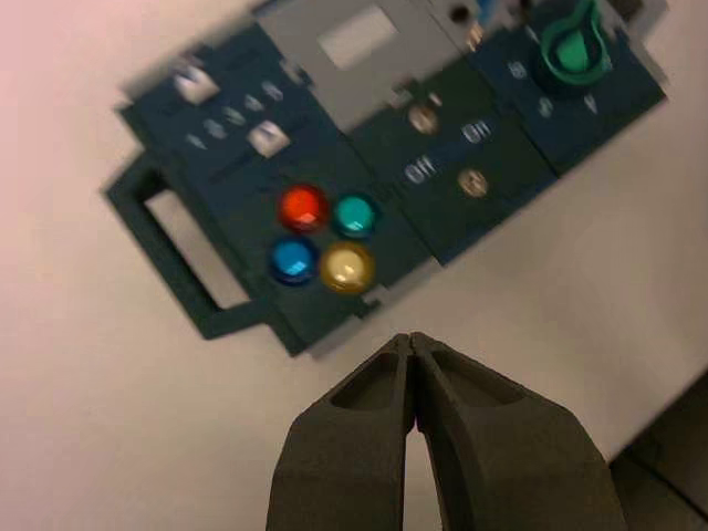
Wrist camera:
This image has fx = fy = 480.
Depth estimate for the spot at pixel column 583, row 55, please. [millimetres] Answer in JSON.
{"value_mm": 298}
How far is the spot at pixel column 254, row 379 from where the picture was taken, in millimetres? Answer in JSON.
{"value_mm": 381}
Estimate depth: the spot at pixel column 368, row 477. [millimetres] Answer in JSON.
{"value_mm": 70}
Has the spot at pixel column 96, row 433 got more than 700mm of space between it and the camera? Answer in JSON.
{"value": false}
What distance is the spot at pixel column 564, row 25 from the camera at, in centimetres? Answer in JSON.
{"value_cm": 30.0}
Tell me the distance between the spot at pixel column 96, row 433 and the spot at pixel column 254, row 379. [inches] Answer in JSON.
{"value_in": 5.0}
